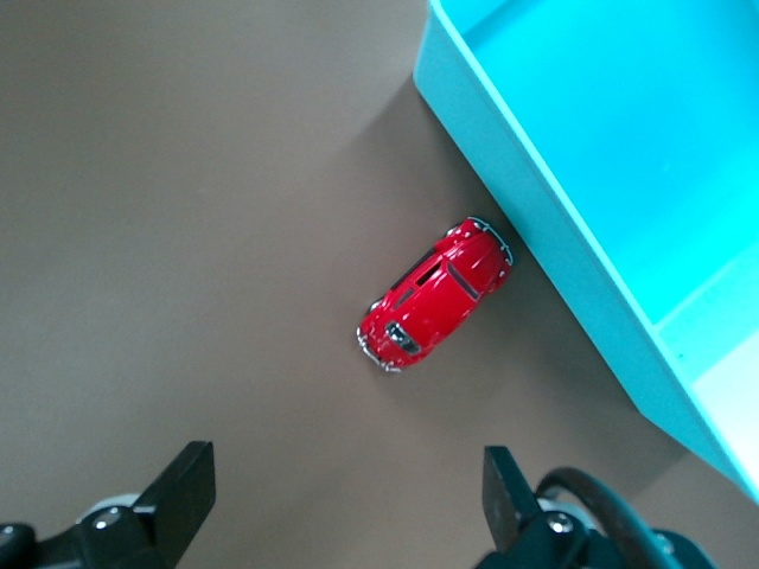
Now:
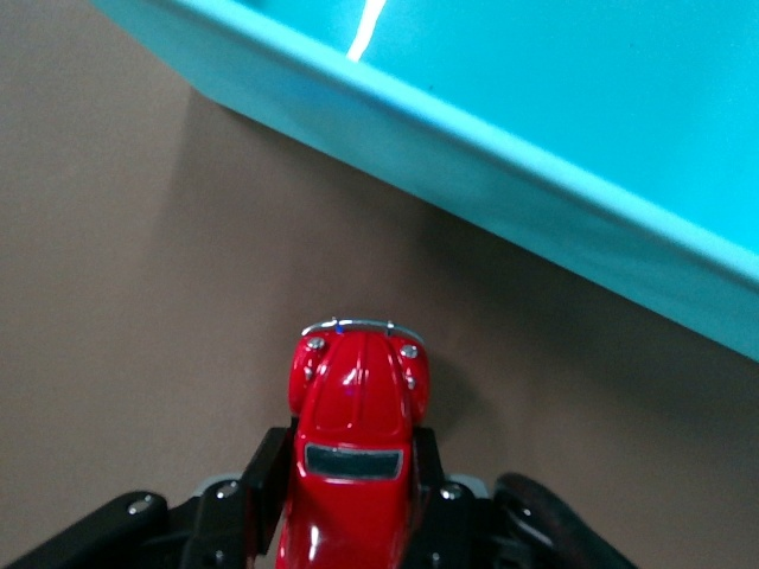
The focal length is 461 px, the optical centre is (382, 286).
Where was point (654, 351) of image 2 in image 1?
[565, 338]
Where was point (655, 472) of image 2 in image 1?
[537, 402]
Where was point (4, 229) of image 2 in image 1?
[254, 113]
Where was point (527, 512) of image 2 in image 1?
on the gripper
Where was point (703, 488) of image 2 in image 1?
[557, 422]
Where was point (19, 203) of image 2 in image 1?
[269, 103]
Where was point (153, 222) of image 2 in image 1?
[338, 148]
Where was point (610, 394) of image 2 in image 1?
[533, 351]
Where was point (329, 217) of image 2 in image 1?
[432, 190]
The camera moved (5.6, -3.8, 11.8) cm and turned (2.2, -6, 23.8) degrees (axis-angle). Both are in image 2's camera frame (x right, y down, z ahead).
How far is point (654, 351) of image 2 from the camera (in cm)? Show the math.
Same point in image 1: (565, 338)
Lens distortion: small
With the camera's turn undone = (565, 338) rotated by (-2.2, 6, -23.8) degrees = (632, 266)
Parallax in y = 266 - 351 = -85 px
Pixels from centre = 266 - 286 = -20 px
Depth = (focal length · move down - pixels from centre · move ahead) / parallax = (461 · (-3.8) - (-20) · 11.8) / (-85) = (-1751.8 - (-236)) / (-85) = -1515.8 / (-85) = 17.8 cm
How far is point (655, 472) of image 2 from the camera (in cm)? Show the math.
Same point in image 1: (537, 402)
Lens distortion: small
With the camera's turn undone = (537, 402) rotated by (-2.2, 6, -23.8) degrees = (633, 339)
Parallax in y = 339 - 472 = -133 px
Pixels from centre = 339 - 286 = 53 px
Depth = (focal length · move down - pixels from centre · move ahead) / parallax = (461 · (-3.8) - 53 · 11.8) / (-133) = (-1751.8 - 625.4) / (-133) = -2377.2 / (-133) = 17.9 cm
